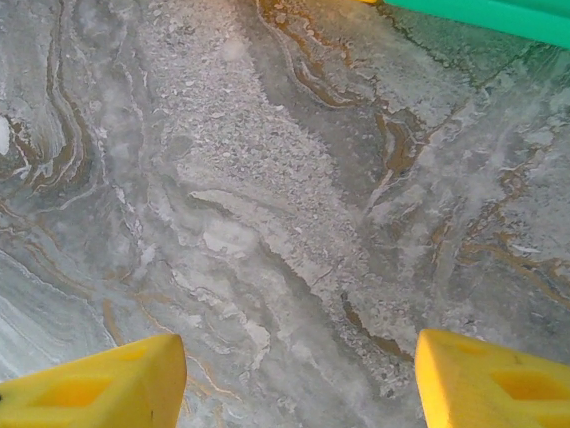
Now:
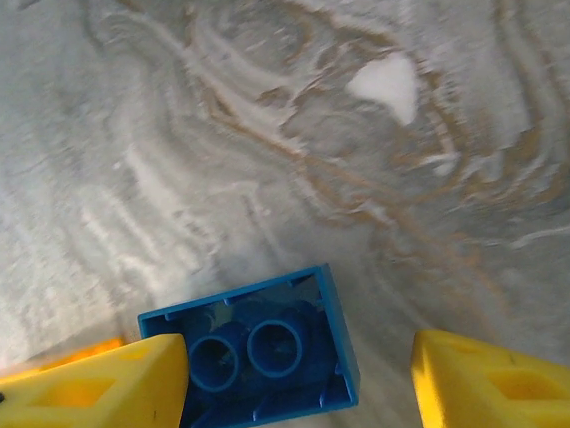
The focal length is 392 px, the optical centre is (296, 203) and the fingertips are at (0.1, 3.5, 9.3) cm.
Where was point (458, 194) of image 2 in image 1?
[32, 187]
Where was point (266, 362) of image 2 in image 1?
out of view
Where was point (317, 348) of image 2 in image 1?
out of view
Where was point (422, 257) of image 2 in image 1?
[14, 227]
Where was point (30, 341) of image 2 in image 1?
out of view
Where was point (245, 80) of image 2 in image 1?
out of view
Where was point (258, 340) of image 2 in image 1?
out of view
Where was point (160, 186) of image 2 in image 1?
out of view
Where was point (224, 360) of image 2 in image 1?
out of view
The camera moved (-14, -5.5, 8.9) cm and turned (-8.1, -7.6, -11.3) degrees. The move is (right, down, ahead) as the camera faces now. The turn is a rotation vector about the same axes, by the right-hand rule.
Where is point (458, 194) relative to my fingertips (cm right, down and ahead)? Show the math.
In image 1: (32, 187)
Lens distortion: small
Without the rotation = (32, 187) rotated by (8.1, 7.6, 11.3) degrees = (109, 90)
Shift in x = 109 − 458 = -349 px
Pixels from centre = 109 − 296 = -187 px
Depth = (focal length × move right − pixels from centre × move ahead) ÷ shift = (392 × (-14) − (-187) × 8.9) ÷ (-349) = (-5488 − (-1664.3)) ÷ (-349) = -3823.7 ÷ (-349) = 11.0 cm
Right of the camera = (x − centre x) × depth ÷ focal length = (458 − 296) × 11.0 ÷ 392 = 4.5 cm
Down from the camera = (y − centre y) × depth ÷ focal length = (194 − 203) × 11.0 ÷ 392 = -0.3 cm
Offset = (right, down, depth) − fingertips = (4.5, -0.3, 11.0) − (0.1, 3.5, 9.3) = (4.4, -3.8, 1.7) cm
Between the fingers? no
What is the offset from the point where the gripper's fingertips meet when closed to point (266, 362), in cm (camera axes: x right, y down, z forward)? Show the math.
In image 1: out of view, so can't triangulate
Estimated depth ≈ 9.6 cm
Right of the camera = (x − centre x) × depth ÷ focal length = (266 − 296) × 9.6 ÷ 392 = -0.7 cm
Down from the camera = (y − centre y) × depth ÷ focal length = (362 − 203) × 9.6 ÷ 392 = 3.9 cm
Offset = (right, down, depth) − fingertips = (-0.7, 3.9, 9.6) − (0.1, 3.5, 9.3) = (-0.8, 0.4, 0.3) cm
Between the fingers? yes
